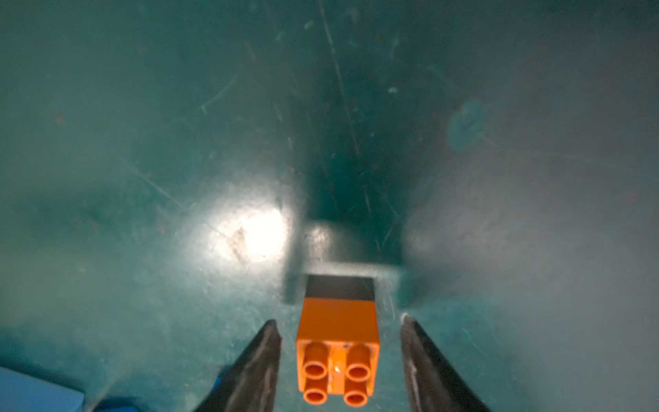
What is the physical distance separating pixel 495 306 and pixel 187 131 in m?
0.143

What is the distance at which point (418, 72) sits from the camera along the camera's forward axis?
0.070m

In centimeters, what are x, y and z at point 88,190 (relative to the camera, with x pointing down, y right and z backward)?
(-0.5, -9.6, -9.1)

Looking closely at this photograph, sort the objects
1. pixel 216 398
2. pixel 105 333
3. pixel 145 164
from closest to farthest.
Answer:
pixel 216 398 < pixel 145 164 < pixel 105 333

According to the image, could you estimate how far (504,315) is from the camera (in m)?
0.105

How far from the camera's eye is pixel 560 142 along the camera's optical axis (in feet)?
0.250

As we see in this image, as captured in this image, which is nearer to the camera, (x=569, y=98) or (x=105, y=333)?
(x=569, y=98)

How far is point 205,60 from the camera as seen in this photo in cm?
7.2

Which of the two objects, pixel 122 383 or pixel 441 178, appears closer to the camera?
pixel 441 178

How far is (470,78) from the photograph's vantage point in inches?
2.77

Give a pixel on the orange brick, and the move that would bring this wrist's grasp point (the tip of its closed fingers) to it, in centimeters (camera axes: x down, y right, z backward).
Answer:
(336, 332), offset (-0.4, 0.2, 0.6)

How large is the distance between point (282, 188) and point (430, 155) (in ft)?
0.177

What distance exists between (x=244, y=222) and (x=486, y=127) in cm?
9.3

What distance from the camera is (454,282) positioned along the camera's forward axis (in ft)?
0.327

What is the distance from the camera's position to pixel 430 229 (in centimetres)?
9.1

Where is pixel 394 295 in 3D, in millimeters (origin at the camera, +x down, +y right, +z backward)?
(38, 29, -104)

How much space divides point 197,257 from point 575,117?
5.77 inches

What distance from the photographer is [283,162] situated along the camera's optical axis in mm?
83
